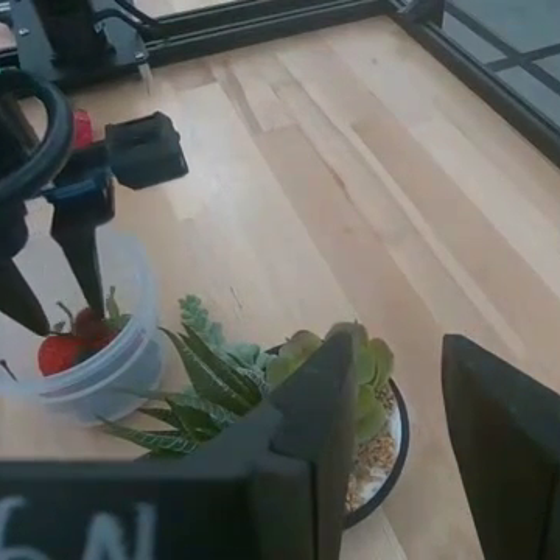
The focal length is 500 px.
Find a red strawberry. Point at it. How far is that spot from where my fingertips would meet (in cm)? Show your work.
Where the fingertips would meet: at (405, 366), depth ≈ 10.9 cm
Red strawberry: at (63, 347), depth ≈ 31.4 cm
Forward = object depth − fingertip depth = 31.4 − 10.9 = 20.5 cm
Right of the fingertips ≈ -19.5 cm
Down from the fingertips ≈ 2.4 cm
Total distance = √(forward² + right² + down²) = √(20.5² + (-19.5)² + 2.4²) = 28.4 cm
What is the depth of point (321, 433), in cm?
6.2
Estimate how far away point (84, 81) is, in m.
0.523
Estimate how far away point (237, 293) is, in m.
0.375
